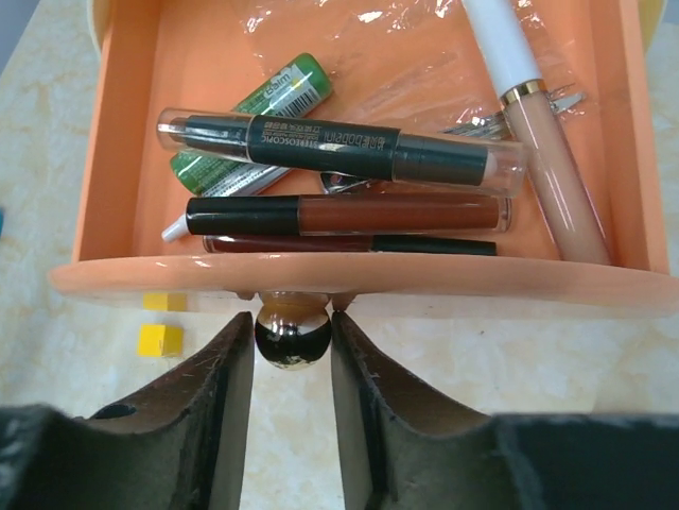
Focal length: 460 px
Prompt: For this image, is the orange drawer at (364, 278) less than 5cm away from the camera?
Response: no

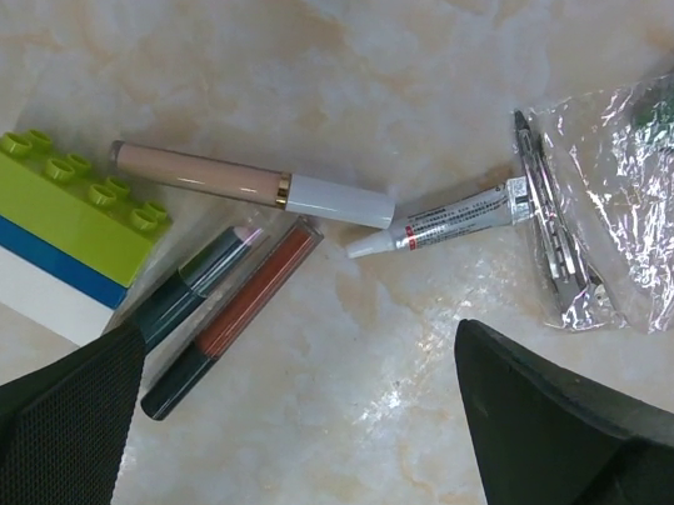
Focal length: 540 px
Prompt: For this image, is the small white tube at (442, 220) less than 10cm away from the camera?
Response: no

